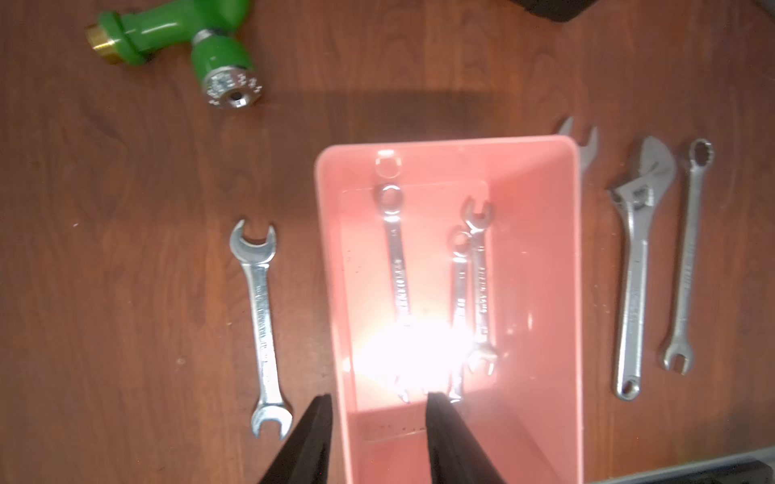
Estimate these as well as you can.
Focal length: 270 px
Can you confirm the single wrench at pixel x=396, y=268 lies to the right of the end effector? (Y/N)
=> Y
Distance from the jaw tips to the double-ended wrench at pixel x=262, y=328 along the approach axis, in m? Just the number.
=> 0.109
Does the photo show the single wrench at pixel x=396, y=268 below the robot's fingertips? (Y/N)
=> N
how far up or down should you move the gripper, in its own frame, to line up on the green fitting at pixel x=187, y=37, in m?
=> up by 0.123
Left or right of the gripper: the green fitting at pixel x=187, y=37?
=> left
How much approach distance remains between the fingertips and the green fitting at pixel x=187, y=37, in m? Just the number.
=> 0.161
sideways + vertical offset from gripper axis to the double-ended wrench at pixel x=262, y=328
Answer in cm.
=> left by 10.0; down by 7.0
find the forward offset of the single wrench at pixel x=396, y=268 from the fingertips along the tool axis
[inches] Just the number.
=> 5.5
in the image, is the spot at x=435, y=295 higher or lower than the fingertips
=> higher
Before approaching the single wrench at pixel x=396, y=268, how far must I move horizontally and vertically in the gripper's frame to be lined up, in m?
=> right by 0.011; down by 0.036
